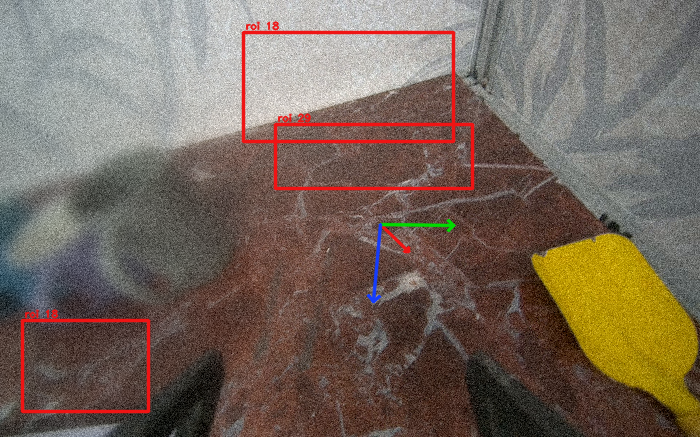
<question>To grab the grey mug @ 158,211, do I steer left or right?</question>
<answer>left</answer>
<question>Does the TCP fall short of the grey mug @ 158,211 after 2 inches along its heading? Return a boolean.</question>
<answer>true</answer>
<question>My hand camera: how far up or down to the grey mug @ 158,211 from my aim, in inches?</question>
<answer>up 0.2 inches</answer>
